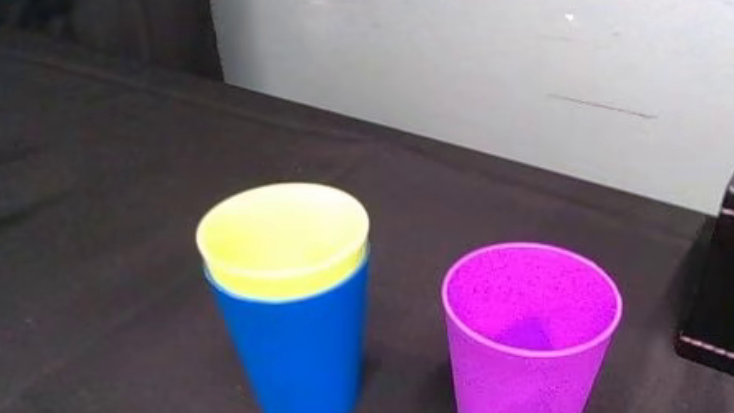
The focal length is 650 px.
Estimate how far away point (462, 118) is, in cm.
82.0
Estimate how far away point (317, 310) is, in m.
0.23
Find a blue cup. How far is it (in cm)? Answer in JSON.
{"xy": [297, 346], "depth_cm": 23.9}
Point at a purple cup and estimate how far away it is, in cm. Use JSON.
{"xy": [534, 313], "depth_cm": 27.0}
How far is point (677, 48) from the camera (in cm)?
64.0
